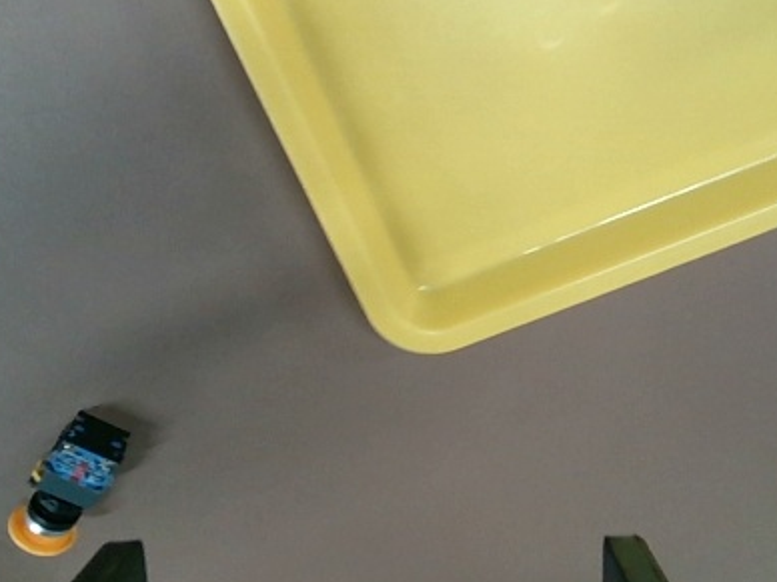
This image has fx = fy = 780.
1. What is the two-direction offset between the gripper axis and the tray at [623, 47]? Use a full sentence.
To line the gripper up with the tray at [623, 47], it should move 109 mm right and 144 mm up.
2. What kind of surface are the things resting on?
A plain grey surface
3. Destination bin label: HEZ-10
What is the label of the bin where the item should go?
Bin HEZ-10
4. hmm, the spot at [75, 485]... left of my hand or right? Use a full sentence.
The side of the gripper that the spot at [75, 485] is on is the left.
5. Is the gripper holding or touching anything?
No, the gripper's jaws are open and there is nothing between them.
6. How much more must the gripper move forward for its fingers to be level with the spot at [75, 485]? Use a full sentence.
The along-axis distance from the fingertips to the spot at [75, 485] works out to 260 mm.
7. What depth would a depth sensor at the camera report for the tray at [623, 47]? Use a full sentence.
Looking through the camera, the tray at [623, 47] is about 379 mm away.
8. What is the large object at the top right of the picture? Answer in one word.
Tray
